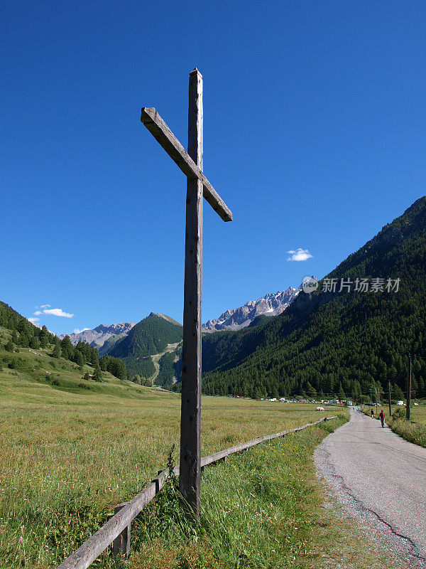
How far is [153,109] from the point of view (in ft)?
14.5

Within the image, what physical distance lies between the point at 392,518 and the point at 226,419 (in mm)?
31821

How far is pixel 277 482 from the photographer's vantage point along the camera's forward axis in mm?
7492

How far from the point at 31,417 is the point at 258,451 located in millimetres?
24051

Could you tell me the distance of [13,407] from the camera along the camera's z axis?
3841 centimetres

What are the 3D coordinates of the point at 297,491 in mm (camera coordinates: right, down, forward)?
(2038, 4971, 7770)

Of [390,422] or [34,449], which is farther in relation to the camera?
[390,422]

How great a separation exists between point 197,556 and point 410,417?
2025 inches

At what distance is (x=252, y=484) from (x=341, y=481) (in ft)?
14.0

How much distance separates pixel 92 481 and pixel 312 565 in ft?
15.9

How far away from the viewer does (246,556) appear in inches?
167

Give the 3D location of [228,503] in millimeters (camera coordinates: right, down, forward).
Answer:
(255, 3653, 5395)

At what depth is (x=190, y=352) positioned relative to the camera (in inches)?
205

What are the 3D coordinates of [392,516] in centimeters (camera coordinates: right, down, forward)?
(372, 477, 668)

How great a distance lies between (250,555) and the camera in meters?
4.19

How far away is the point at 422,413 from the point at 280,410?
28.0 meters

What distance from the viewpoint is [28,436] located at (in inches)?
664

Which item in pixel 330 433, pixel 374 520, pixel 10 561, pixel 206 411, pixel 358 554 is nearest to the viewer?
pixel 10 561

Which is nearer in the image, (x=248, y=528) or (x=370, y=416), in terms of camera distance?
(x=248, y=528)

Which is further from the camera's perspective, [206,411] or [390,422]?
[206,411]

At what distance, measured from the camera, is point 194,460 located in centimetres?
497

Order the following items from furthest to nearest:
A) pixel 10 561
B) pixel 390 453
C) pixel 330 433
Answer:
pixel 330 433 → pixel 390 453 → pixel 10 561

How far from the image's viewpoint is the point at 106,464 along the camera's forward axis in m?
9.54
